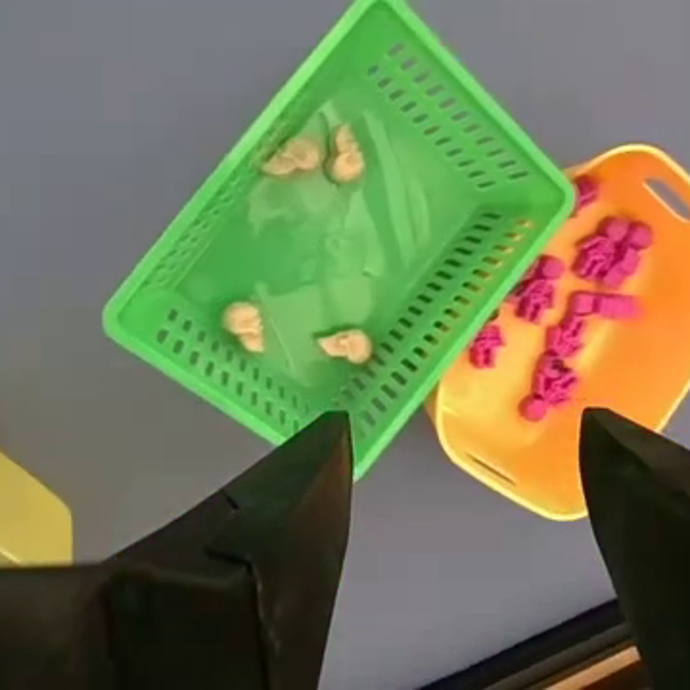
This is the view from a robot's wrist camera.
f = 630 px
Question: sideways move needed to align with the orange tray located at (644,355)? In mm, please. No need to be exact.
Answer: 109 millimeters to the right

Question: sideways move needed to align with the green tray located at (390,255)? In mm, please. No need to be exact.
Answer: 17 millimeters to the left

Question: Along the gripper's pointing direction, would the orange tray located at (644,355) lie beyond a 96 millimeters advance? (Y/N)
Answer: Y

Question: How far in front of the tool tip does the green tray located at (390,255) sit along the gripper's axis, ignoring sideways offset? In mm, please. No need to be exact.
Answer: approx. 188 millimeters

